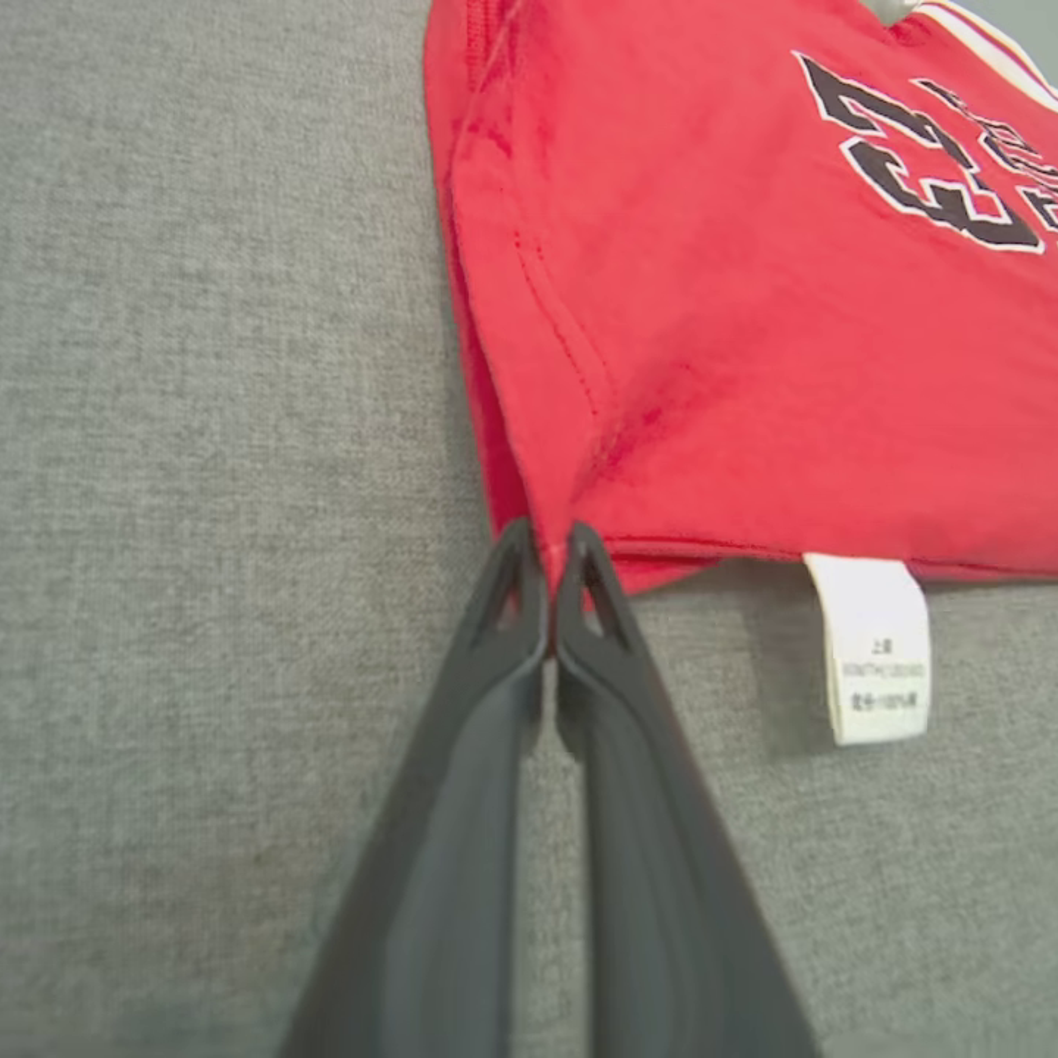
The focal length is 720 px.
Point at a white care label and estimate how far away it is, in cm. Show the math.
Position in the image: (876, 634)
Edge pixels: (862, 559), (890, 739)
Apparent span = sqrt((890 - 862)^2 + (739 - 559)^2) = 182 px
Real span ≈ 3.1 cm
Depth = focal length * real span / apparent span = 720 * 3.1 / 182 = 12.3 cm
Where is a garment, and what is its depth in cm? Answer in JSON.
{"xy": [863, 325], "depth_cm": 18.2}
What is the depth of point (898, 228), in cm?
21.4
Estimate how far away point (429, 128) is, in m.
0.16
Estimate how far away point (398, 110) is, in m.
0.16
